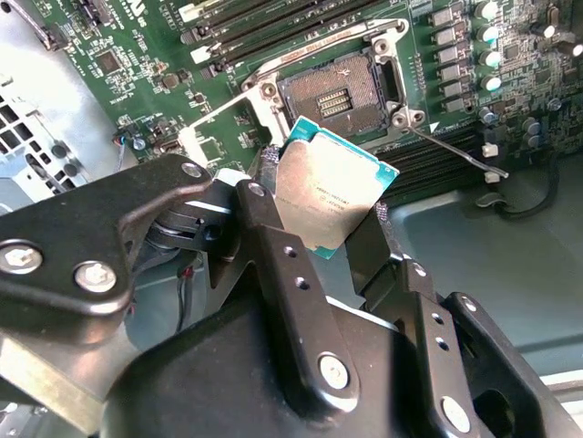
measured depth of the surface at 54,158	10in
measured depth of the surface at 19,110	10in
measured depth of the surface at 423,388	3in
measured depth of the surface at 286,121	9in
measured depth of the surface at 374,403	3in
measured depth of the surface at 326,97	9in
